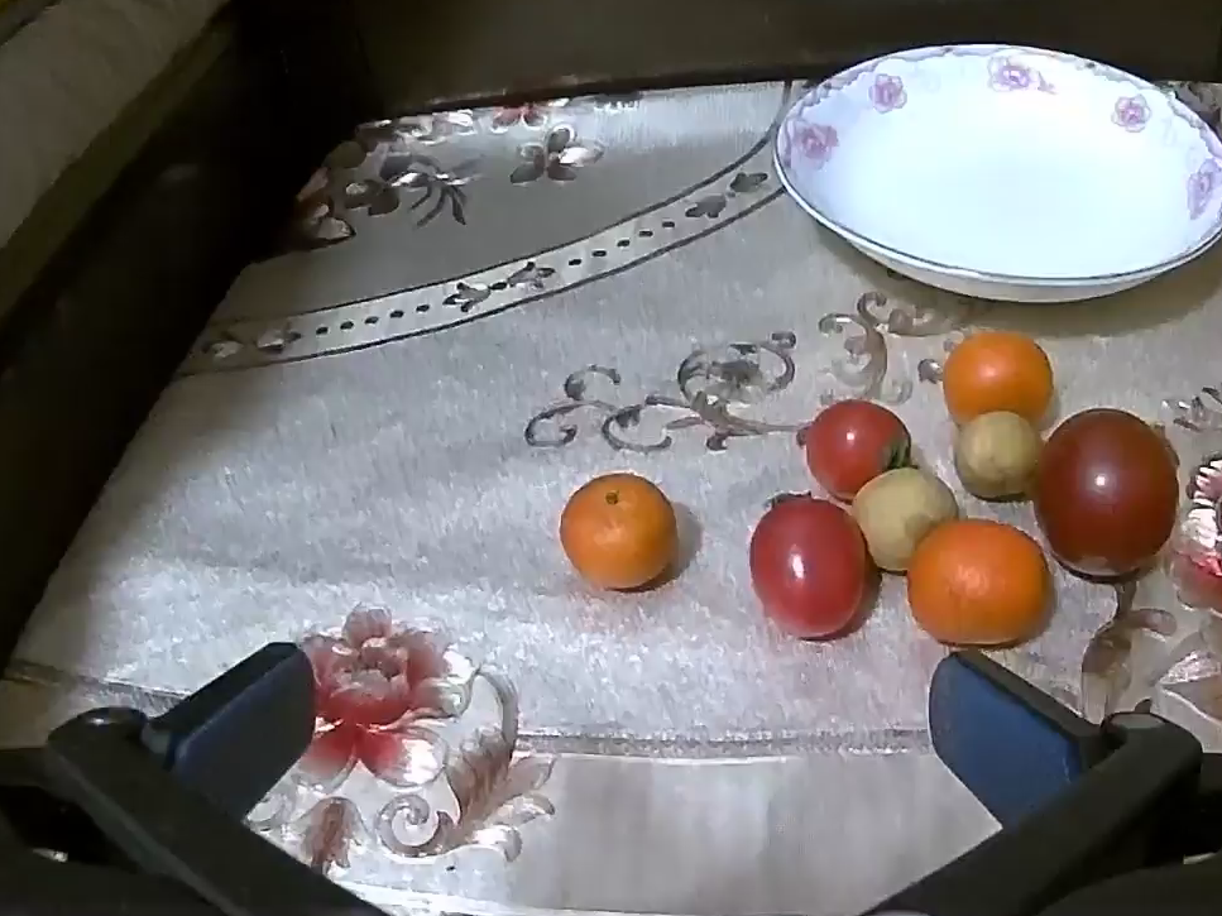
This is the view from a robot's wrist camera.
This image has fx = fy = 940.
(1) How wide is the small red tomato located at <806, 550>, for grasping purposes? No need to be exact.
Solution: 30 mm
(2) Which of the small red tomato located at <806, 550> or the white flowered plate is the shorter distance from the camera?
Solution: the small red tomato
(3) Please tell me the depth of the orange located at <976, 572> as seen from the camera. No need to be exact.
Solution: 205 mm
